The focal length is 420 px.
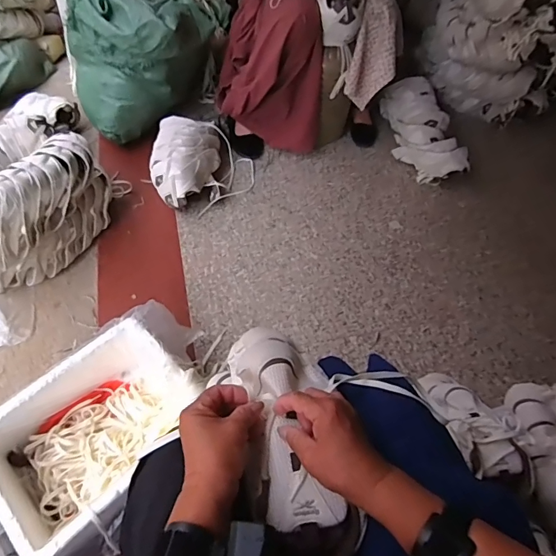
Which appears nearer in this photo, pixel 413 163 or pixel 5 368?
pixel 5 368

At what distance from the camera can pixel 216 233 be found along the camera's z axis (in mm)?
1153

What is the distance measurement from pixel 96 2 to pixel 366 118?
898 millimetres

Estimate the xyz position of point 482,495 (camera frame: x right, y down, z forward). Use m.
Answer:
(0.211, 0.226, 0.466)

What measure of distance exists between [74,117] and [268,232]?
0.774 m

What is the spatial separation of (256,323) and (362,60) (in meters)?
0.804

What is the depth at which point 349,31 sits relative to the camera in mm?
1126

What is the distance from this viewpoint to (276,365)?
1.608 ft

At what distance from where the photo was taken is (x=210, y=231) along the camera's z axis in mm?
1154

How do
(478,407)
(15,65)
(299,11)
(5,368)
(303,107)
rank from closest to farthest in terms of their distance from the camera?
(478,407) < (5,368) < (299,11) < (303,107) < (15,65)

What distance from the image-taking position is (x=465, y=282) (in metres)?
1.143

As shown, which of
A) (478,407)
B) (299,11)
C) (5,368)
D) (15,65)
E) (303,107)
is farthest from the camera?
(15,65)

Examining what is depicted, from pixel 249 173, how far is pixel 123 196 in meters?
0.391

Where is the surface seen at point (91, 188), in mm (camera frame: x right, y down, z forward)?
(-488, -235, 1061)

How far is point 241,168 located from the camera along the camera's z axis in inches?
51.66

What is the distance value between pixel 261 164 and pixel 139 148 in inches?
15.17

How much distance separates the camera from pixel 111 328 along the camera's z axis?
79.4cm

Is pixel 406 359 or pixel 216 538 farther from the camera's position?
pixel 406 359

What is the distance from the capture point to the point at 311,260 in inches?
44.73

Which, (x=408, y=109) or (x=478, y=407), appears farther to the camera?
(x=408, y=109)

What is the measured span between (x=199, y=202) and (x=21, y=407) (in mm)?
684

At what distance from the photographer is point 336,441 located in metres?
0.399

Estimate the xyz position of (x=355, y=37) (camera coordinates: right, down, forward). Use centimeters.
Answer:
(21.4, -66.9, 115.8)
